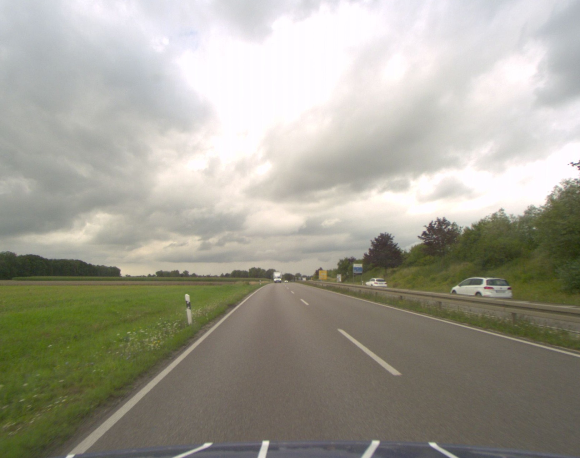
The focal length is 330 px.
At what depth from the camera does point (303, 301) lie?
19.3 metres

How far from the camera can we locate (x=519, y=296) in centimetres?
1822

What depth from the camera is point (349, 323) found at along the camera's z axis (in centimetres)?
1068

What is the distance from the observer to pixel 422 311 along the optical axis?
553 inches

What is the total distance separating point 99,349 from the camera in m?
7.62

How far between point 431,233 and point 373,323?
136 ft

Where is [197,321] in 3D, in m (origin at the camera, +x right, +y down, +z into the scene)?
(-3.34, 3.29, 11.01)

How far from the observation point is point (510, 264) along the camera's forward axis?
1358 inches

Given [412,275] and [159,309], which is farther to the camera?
[412,275]

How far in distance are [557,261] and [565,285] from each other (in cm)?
174

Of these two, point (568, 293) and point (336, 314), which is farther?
point (568, 293)

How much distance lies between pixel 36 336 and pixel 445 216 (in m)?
51.1

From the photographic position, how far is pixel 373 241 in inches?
2776

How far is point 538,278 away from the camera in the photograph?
28.2m

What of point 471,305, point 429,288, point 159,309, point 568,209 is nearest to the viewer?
point 471,305

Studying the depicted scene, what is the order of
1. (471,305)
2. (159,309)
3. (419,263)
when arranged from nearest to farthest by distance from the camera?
(471,305)
(159,309)
(419,263)

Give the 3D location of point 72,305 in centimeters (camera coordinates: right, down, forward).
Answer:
(-997, 344, 1377)

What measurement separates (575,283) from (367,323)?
20225mm

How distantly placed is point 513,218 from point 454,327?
147 ft

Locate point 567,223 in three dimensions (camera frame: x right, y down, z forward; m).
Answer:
(18.40, -0.15, 23.58)

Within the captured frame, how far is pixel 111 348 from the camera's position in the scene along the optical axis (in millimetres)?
7603

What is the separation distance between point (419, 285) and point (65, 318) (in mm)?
44212

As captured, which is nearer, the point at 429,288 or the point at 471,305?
the point at 471,305
